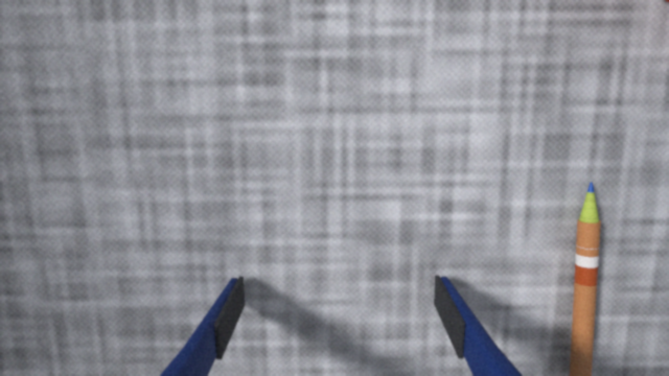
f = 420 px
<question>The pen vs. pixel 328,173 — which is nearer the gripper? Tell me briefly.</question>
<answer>Pixel 328,173 sits closer.</answer>
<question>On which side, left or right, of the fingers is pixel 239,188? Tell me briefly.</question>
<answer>Hmm, left.</answer>
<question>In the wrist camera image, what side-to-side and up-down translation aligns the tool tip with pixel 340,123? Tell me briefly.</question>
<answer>Roughly 0.000 meters to the right and 0.062 meters up.</answer>
